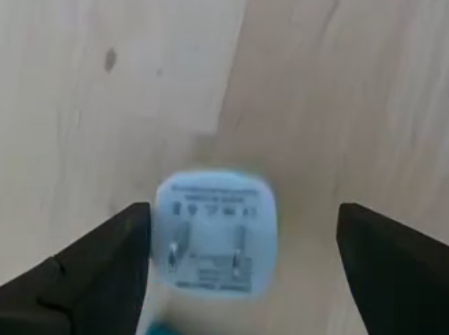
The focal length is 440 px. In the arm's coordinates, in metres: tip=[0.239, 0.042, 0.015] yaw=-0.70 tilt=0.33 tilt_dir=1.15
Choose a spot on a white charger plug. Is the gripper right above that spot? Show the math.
White charger plug: pixel (213, 236)
Going straight down, the gripper lands at: (243, 218)
Gap right in the image ≈ -0.007 m
Gap up in the image ≈ -0.002 m
Image right, in the arm's axes = (cos(yaw), sin(yaw)) = (cos(-0.70), sin(-0.70)) = (0.765, -0.644)
Image up, in the arm's axes = (-sin(yaw), cos(yaw)) = (0.644, 0.765)
Move = gap right × image right + gap up × image up = -0.007 × (0.765, -0.644) + (-0.002) × (0.644, 0.765) = (-0.007, 0.003) m
New position = tip + move = (0.239, 0.042) + (-0.007, 0.003) = (0.232, 0.045) m
Distance to move = √((-0.007)² + 0.003²) = 0.008 m
Lined up (within 0.02 m)? 0.008 < 0.02, so yes
